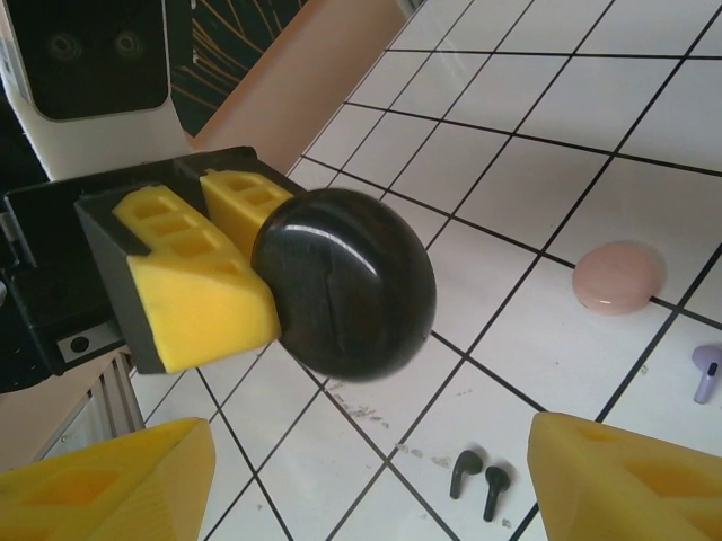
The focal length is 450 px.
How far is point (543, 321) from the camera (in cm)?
32.1
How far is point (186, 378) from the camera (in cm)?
54.3
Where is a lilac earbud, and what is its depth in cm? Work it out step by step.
Pixel: (705, 355)
Opposite edges: (706, 346), (706, 401)
Apparent size = 401 - 346 = 55 px
Physical size ≈ 3.1 cm
Distance = focal length * physical size / apparent size = 450 * 3.1 / 55 = 25.4 cm
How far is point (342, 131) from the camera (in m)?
0.613
